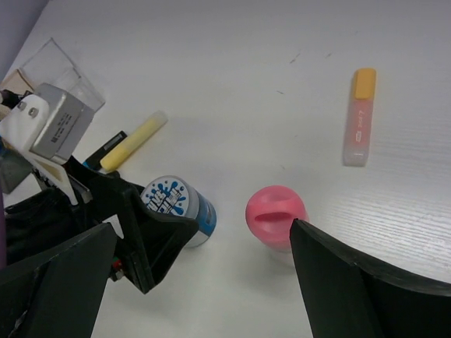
<question>how much further does the gripper need to advance to be level with the pink-topped stick
A rough figure will do.</question>
<answer>0.04m.</answer>
<question>Quick one: is the yellow highlighter leftward of the tool tip?</question>
<answer>Yep.</answer>
<question>Depth estimate for the orange-pink tube, please. A rough figure will do.</question>
<answer>0.33m.</answer>
<question>how far sideways is the orange-pink tube from the tool tip
A rough figure will do.</question>
<answer>Right by 0.17m.</answer>
